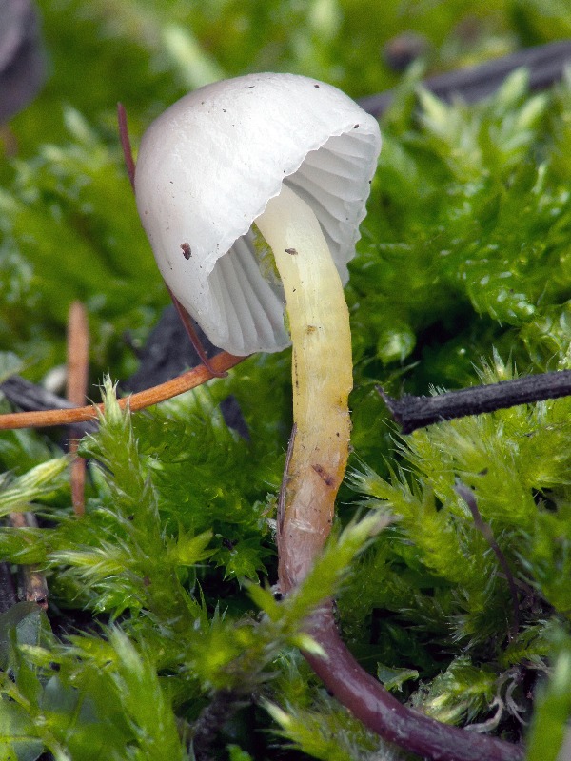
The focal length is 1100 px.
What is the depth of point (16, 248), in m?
0.10
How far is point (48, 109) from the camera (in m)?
0.12
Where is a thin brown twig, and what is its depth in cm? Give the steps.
Location: (77, 393)
Opposite edges: (77, 302), (77, 515)
Apparent size = 515 - 302 = 213 px
Physical size ≈ 1.8 cm
Distance = focal length · physical size / apparent size = 1100 · 1.8 / 213 = 9.3 cm
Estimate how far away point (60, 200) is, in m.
0.10
